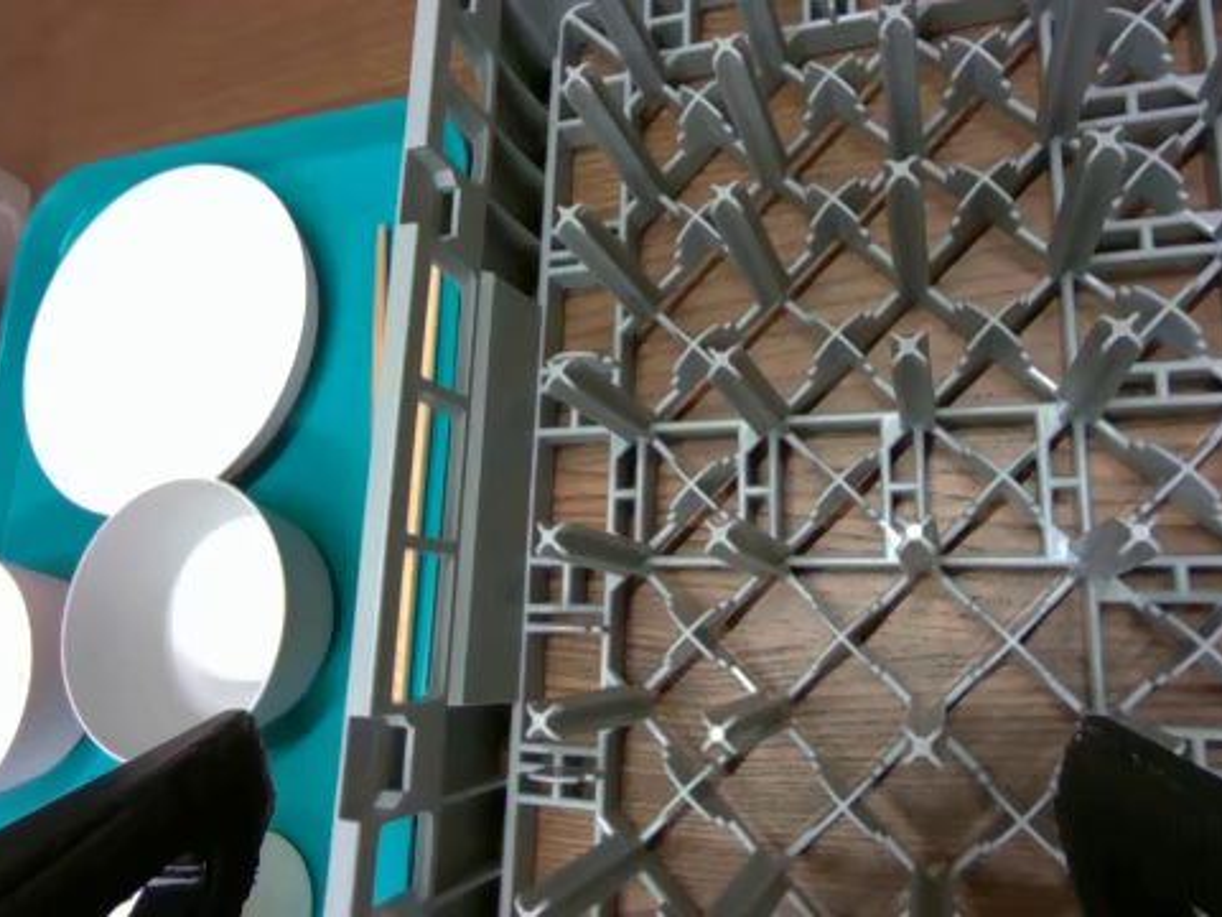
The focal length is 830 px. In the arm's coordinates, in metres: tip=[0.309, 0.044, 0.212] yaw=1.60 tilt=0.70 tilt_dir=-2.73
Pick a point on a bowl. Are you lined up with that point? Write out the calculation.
Bowl: pixel (199, 597)
Going straight down, the gripper lands at: (841, 676)
Error right in the image: about -0.297 m
Error up in the image: about 0.028 m
Image right, in the arm's axes = (cos(yaw), sin(yaw)) = (cos(1.60), sin(1.60)) = (-0.029, 1.000)
Image up, in the arm's axes = (-sin(yaw), cos(yaw)) = (-1.000, -0.029)
Move = error right * image right + error up * image up = -0.297 * (-0.029, 1.000) + 0.028 * (-1.000, -0.029) = (-0.019, -0.298) m
Goal = tip + move = (0.309, 0.044) + (-0.019, -0.298) = (0.290, -0.254) m
Length of the move = sqrt((-0.019)^2 + (-0.298)^2) = 0.299 m
Lined up (within 0.02 m)? 0.299 >= 0.02, so no
